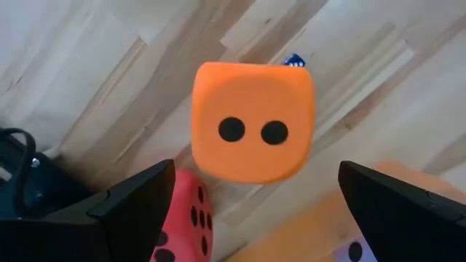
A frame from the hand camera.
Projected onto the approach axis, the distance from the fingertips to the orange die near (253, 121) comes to 4.8 cm.
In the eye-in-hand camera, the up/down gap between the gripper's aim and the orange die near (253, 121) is 1.1 cm up.
